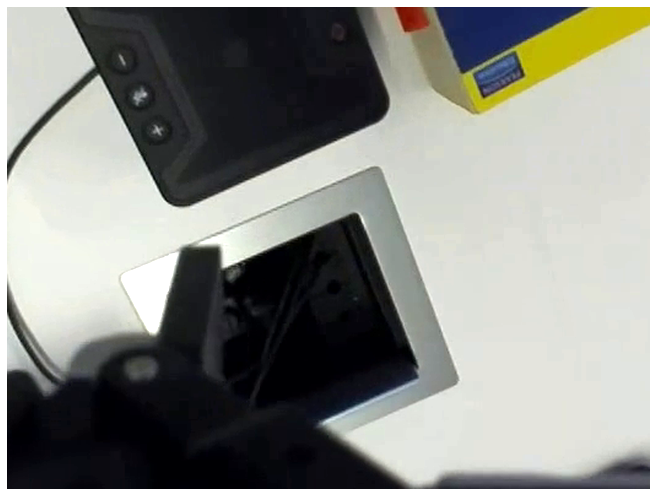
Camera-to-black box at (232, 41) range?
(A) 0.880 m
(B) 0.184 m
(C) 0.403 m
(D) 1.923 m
(C)

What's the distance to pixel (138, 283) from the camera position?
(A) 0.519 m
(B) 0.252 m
(A)

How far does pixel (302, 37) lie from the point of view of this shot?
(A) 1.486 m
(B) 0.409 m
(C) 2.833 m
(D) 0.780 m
(B)

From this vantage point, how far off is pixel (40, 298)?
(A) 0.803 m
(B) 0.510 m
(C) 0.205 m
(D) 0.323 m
(B)

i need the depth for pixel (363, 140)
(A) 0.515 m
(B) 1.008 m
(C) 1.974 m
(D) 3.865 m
(A)

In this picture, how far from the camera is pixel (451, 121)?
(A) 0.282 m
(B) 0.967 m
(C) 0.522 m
(C)

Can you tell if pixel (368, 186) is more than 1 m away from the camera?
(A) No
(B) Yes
(A)

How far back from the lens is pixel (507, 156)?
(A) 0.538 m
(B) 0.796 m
(A)

